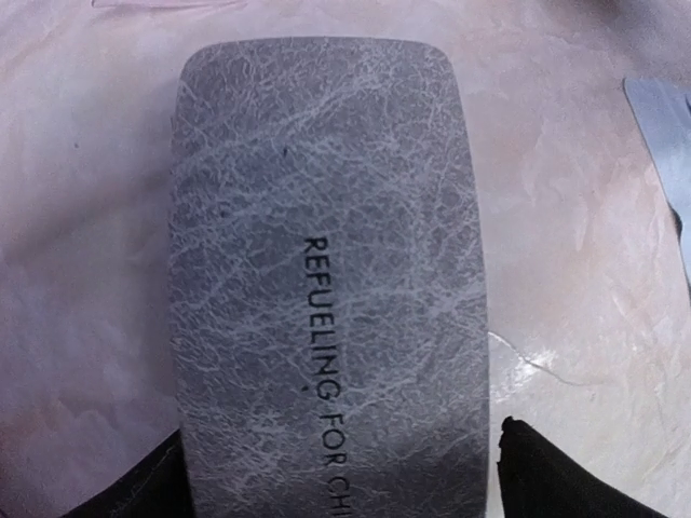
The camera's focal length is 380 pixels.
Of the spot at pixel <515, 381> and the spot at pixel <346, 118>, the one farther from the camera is the spot at pixel <515, 381>.
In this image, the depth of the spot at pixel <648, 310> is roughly 11.8 cm.
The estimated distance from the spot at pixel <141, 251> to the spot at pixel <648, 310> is 18.3 cm.
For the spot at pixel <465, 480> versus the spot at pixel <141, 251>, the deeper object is the spot at pixel <141, 251>.
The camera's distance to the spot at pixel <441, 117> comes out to 8.4 cm.
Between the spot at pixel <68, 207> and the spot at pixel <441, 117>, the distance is 11.5 cm.
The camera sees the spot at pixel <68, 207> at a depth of 10.1 cm.
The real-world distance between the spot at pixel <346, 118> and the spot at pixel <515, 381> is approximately 9.3 cm.
